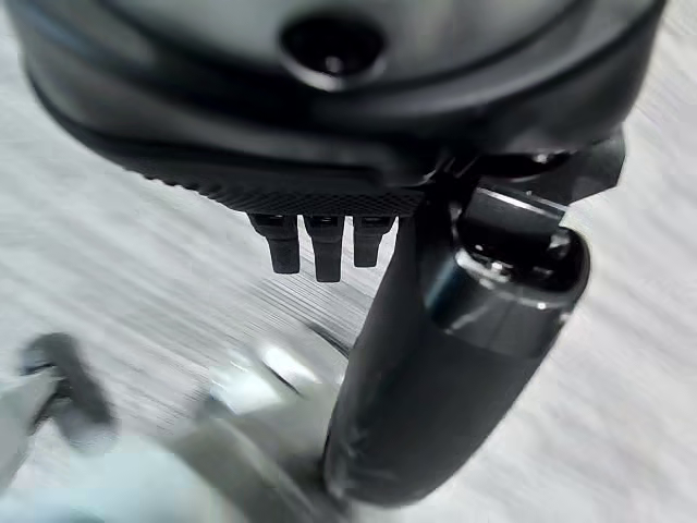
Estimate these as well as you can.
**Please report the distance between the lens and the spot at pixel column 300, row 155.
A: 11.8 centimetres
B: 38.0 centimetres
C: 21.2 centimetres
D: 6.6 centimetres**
D

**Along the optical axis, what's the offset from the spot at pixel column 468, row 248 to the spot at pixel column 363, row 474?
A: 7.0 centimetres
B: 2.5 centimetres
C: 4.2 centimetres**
C

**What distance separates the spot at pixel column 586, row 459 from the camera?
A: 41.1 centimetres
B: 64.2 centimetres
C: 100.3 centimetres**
B

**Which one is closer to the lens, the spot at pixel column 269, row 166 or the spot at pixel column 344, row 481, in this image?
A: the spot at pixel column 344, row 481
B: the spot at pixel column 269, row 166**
B

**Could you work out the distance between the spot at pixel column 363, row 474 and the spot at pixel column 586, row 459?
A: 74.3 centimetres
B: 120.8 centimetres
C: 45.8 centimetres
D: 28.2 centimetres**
A

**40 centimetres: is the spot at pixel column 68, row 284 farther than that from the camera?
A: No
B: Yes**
B

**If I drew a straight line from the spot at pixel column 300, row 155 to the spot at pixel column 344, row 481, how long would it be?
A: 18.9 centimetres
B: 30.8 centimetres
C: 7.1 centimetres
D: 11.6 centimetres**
D

